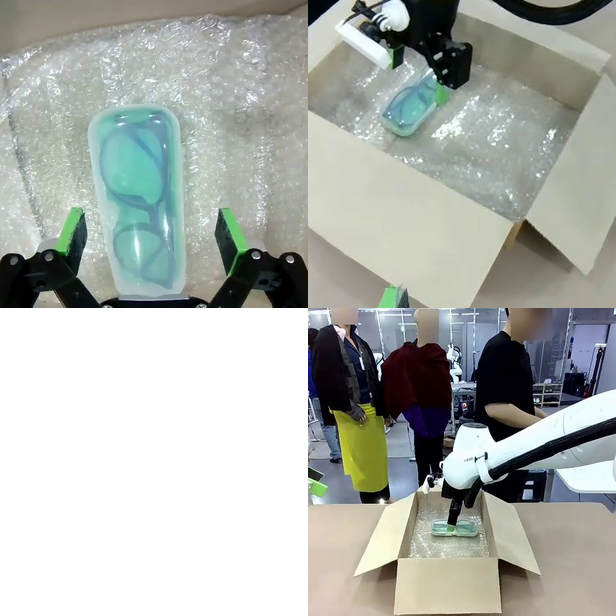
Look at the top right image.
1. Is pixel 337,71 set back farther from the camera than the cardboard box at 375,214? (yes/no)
yes
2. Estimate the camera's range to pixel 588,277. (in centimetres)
About 45.7 centimetres.
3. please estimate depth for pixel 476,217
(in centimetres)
Approximately 39.9 centimetres.
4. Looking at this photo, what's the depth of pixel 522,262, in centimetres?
Around 46.9 centimetres.
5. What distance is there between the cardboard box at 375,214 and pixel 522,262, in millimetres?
About 194 millimetres apart.
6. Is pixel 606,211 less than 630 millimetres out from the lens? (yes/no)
yes
